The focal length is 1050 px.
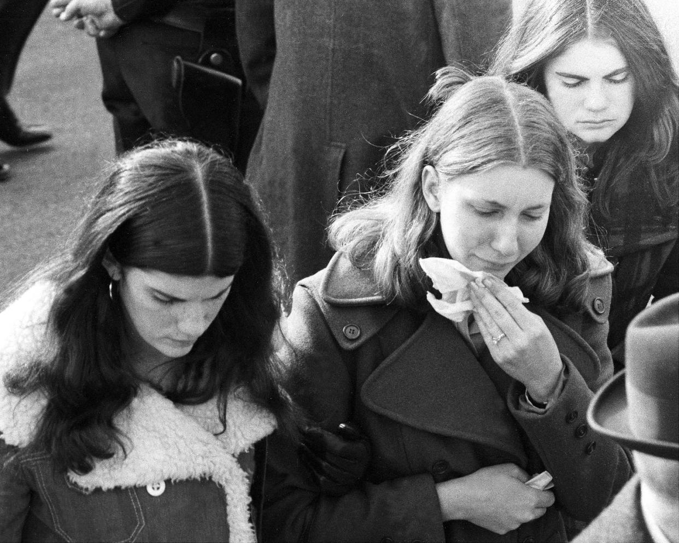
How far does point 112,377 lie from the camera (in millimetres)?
2172

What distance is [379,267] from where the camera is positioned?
242cm

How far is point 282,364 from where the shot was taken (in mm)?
2406

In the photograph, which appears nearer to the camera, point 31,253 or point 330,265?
point 330,265

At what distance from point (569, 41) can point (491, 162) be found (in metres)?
0.67

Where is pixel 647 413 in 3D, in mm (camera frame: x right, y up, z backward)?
(425, -196, -1458)

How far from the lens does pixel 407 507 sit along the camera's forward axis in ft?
7.73

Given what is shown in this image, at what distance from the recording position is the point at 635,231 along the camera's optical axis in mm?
2943

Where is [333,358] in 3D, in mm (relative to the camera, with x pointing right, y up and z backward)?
(-13, -196, -2389)

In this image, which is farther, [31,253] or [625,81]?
[31,253]

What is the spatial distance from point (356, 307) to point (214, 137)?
1649mm

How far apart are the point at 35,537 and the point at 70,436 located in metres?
0.24

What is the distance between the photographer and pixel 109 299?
221 centimetres

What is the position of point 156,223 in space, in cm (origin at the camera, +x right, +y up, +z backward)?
(-36, 10, -210)

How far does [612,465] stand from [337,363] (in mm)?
674

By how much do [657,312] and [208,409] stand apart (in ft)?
3.59

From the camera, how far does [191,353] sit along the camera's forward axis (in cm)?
230

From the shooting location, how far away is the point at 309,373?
2396 millimetres

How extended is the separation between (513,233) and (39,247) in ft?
12.2

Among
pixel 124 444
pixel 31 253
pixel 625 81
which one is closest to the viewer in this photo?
pixel 124 444

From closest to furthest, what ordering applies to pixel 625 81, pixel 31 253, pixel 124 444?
1. pixel 124 444
2. pixel 625 81
3. pixel 31 253

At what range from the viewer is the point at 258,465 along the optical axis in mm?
2311

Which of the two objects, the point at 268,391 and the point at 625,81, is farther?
the point at 625,81
